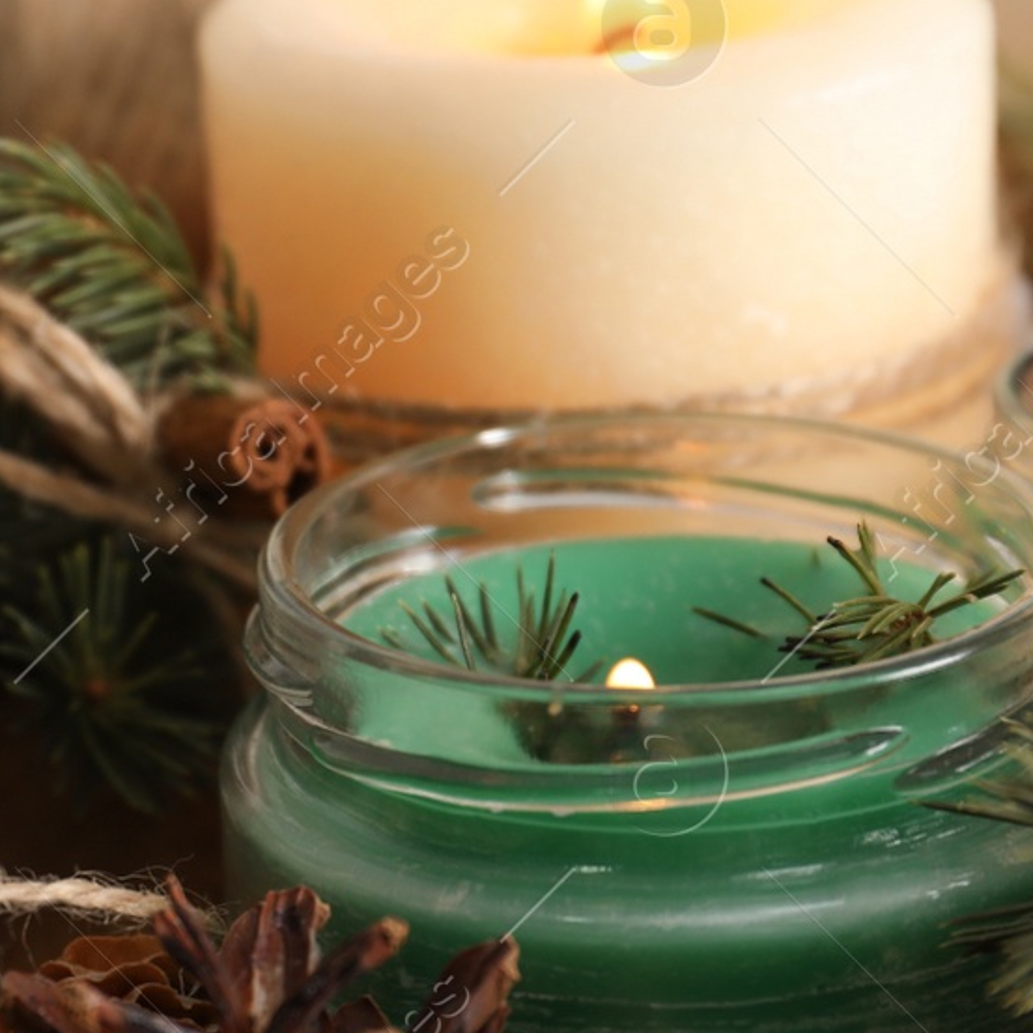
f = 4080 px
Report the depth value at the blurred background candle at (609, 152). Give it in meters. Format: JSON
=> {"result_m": 0.410}
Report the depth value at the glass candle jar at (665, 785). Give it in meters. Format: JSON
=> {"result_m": 0.346}
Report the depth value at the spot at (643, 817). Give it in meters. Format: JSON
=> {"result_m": 0.347}
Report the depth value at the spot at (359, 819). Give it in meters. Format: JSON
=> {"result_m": 0.360}
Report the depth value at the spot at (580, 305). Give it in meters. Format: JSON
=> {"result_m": 0.417}
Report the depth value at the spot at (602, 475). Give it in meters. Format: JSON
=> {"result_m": 0.397}
